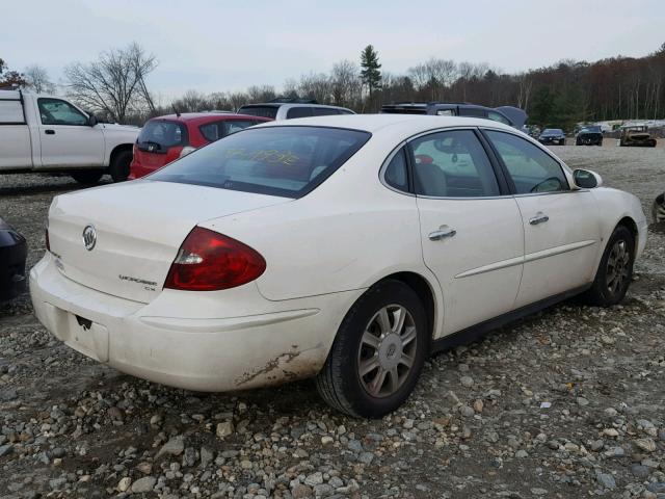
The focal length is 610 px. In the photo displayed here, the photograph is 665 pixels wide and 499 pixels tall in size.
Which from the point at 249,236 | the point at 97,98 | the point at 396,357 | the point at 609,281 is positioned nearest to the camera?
the point at 249,236

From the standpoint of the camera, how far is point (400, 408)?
10.1 feet

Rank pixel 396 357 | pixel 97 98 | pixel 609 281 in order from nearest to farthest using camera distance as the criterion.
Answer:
pixel 396 357, pixel 609 281, pixel 97 98

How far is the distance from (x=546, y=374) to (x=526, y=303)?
0.47 meters

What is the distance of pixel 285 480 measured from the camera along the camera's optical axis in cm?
249

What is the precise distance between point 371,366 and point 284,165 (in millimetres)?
1074

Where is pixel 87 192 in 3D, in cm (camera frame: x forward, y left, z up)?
(296, 119, 28)

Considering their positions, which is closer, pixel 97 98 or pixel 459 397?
pixel 459 397

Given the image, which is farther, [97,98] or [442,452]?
[97,98]

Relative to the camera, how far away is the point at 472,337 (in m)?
3.43

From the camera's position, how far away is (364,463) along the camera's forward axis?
8.58 feet

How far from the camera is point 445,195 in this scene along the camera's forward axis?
3.23 meters

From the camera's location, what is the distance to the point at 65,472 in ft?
8.32

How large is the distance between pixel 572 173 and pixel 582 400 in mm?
1702

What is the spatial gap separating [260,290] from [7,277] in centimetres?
274

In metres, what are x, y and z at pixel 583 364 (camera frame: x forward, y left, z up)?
(3.66, -1.51, -0.69)

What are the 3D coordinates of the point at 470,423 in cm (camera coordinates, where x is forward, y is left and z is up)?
(296, -67, -85)

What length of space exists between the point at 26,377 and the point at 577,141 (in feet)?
146

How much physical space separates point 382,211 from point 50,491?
1817 mm

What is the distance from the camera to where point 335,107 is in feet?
41.6

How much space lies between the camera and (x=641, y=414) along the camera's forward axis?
10.0ft

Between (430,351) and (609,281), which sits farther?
(609,281)

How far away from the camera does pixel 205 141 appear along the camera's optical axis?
8.84 metres
